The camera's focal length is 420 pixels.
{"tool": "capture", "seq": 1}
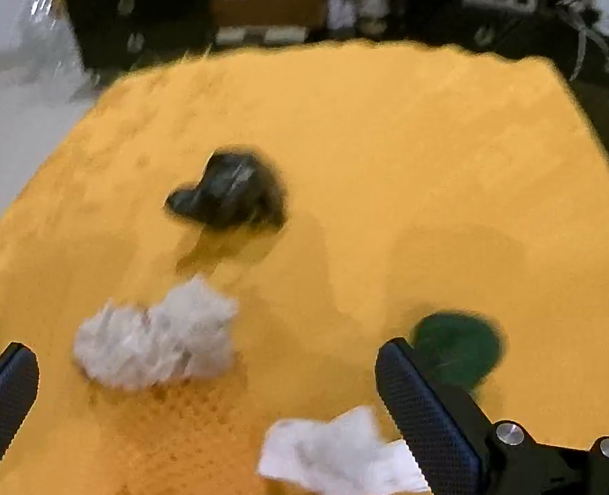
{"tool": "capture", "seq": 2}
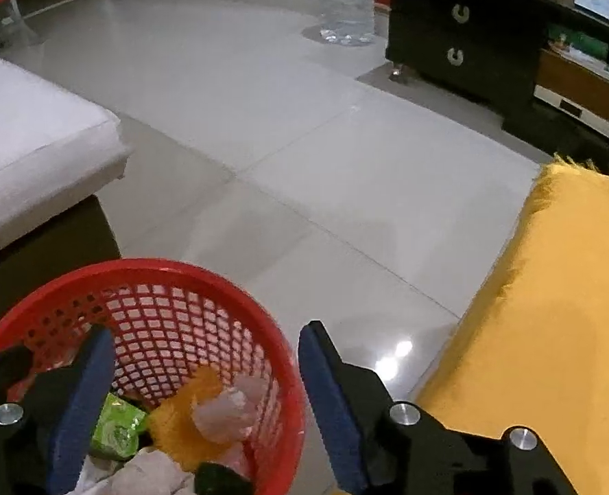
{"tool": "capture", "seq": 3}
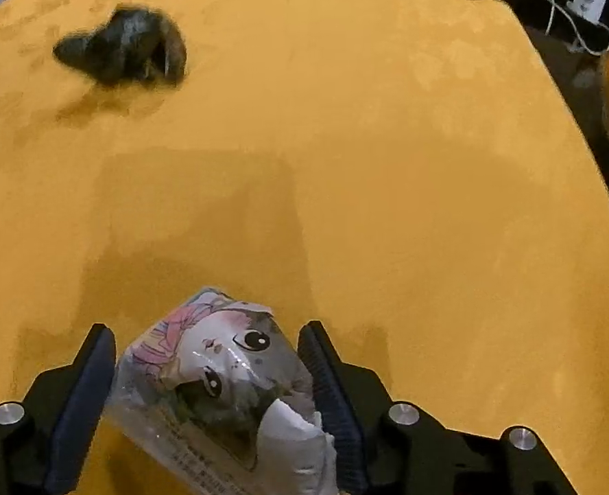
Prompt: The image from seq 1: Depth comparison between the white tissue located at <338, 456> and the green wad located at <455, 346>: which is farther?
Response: green wad

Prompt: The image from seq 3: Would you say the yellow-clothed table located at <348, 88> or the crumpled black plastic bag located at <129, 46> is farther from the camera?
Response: yellow-clothed table

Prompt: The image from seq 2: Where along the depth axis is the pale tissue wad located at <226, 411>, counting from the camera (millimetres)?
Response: 261

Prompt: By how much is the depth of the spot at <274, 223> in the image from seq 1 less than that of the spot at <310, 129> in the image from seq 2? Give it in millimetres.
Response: 845

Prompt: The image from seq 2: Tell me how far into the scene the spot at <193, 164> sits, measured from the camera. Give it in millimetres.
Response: 1015

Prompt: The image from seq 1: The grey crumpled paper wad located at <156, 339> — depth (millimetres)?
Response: 182

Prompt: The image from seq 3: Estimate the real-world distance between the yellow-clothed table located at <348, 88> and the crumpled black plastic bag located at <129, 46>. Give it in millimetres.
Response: 137

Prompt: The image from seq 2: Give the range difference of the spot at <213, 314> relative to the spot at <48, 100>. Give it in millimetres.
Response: -129

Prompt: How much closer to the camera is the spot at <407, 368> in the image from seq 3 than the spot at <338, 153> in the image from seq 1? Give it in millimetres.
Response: 188

